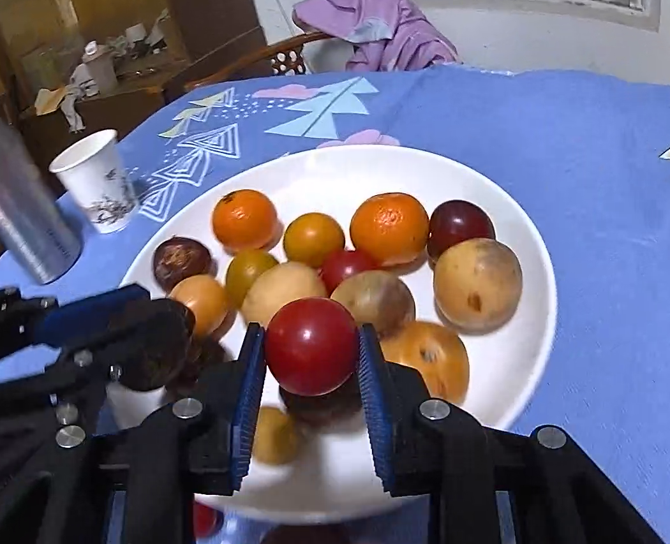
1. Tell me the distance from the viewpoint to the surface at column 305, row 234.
The camera is 227 millimeters from the surface at column 305, row 234.
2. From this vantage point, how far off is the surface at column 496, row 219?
Somewhere near 223 millimeters.
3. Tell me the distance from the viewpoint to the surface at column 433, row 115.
Roughly 363 millimeters.
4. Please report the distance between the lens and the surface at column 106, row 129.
Estimated at 1095 millimeters.
